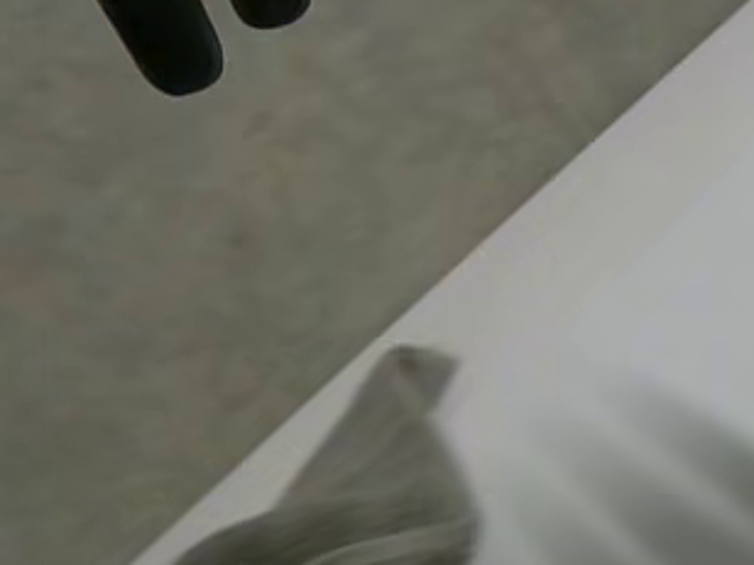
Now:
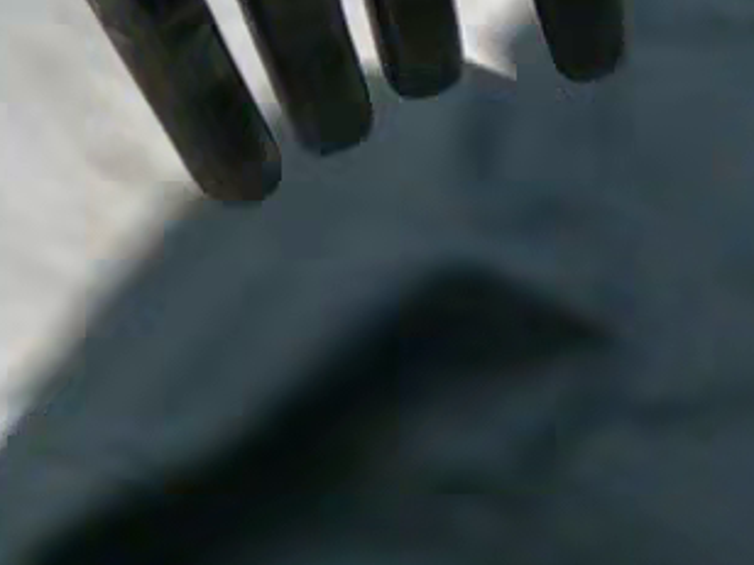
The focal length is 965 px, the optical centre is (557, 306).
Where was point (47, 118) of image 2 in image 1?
out of view
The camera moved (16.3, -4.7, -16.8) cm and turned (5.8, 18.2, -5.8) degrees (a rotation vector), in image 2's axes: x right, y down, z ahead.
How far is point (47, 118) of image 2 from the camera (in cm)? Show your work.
Match in image 1: out of view, so can't triangulate
Depth ≈ 71.9 cm
